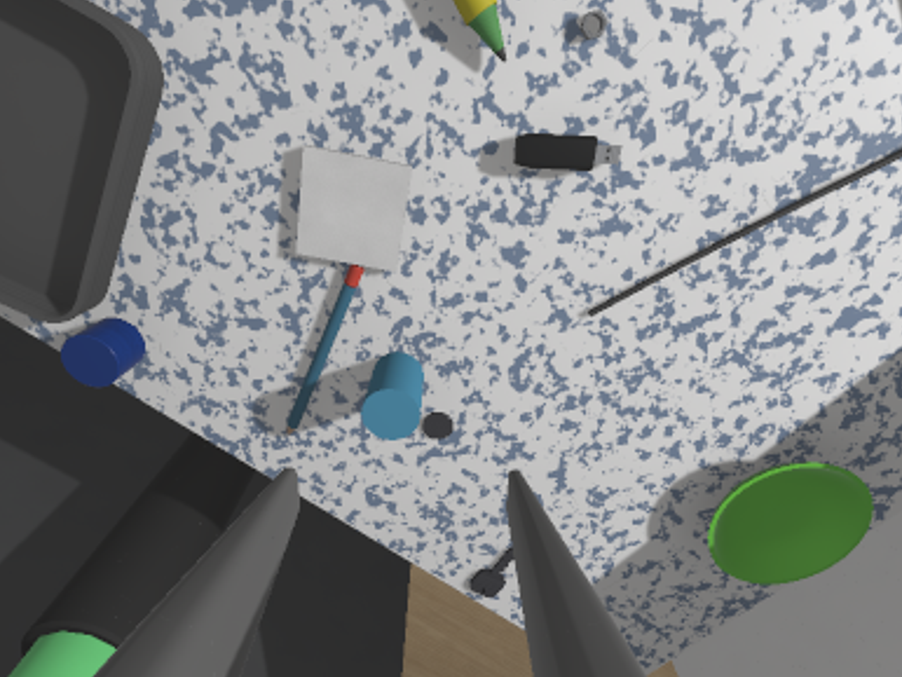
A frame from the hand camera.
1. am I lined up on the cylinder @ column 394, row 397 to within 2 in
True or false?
true
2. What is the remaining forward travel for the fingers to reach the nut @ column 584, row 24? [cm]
about 13.8 cm
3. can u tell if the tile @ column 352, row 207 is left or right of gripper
left
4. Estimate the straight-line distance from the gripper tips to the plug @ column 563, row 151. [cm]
about 17.4 cm
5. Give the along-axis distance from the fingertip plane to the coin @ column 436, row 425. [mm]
about 150 mm
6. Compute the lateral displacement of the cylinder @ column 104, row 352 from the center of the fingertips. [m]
0.163 m to the left
